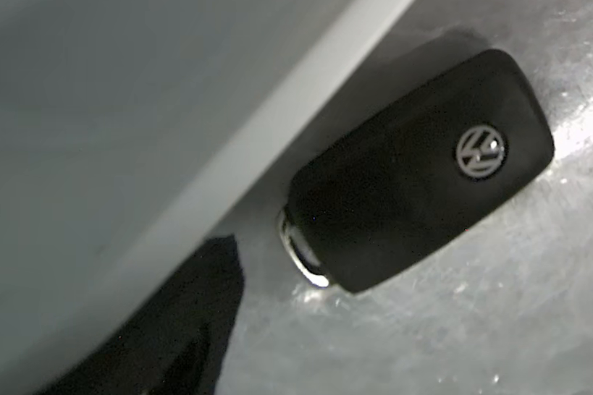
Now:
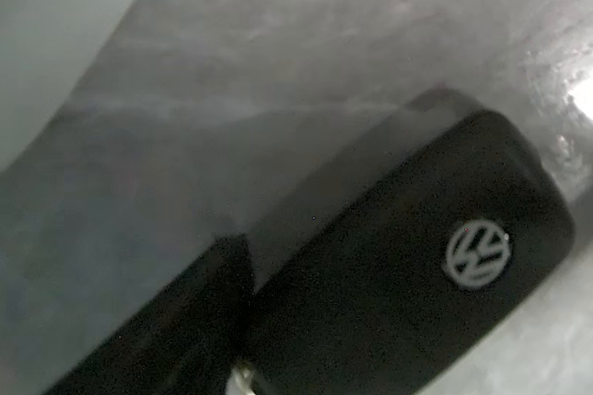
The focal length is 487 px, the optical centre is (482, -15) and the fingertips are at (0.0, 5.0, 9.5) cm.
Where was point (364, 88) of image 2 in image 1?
[447, 22]
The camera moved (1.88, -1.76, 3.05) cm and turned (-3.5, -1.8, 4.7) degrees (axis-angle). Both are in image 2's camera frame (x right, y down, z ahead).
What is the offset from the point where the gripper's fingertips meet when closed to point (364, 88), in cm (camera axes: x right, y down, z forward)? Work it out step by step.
In image 1: (447, 22)
Lens distortion: small
With the camera's turn undone = (447, 22) rotated by (3.5, 1.8, -4.7) degrees = (464, -6)
Shift in x = 464 - 364 = 100 px
Pixels from centre = 464 - 482 = -18 px
Depth = (focal length × move right - pixels from centre × move ahead) / shift = (487 × 1.88 - (-18) × 3.05) / 100 = (915.56 - (-54.9)) / 100 = 970.46 / 100 = 9.7 cm
Right of the camera ≈ -2.4 cm
Down from the camera ≈ 1.9 cm
Offset = (right, down, depth) - fingertips = (-2.4, 1.9, 9.7) - (0.0, 5.0, 9.5) = (-2.4, -3.1, 0.2) cm
Would the fingertips close on that exact spot? no
